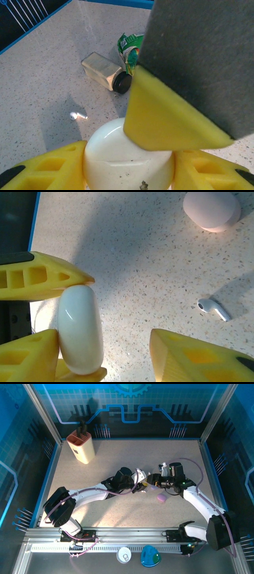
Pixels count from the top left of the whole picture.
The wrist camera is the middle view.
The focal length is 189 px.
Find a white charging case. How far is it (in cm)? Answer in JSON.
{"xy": [80, 329], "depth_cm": 8.5}
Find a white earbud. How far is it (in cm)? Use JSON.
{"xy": [208, 304], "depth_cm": 19.6}
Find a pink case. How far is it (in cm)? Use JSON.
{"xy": [211, 206], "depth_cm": 18.9}
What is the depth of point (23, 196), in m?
0.717
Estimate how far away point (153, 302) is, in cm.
26.1
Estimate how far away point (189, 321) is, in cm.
21.9
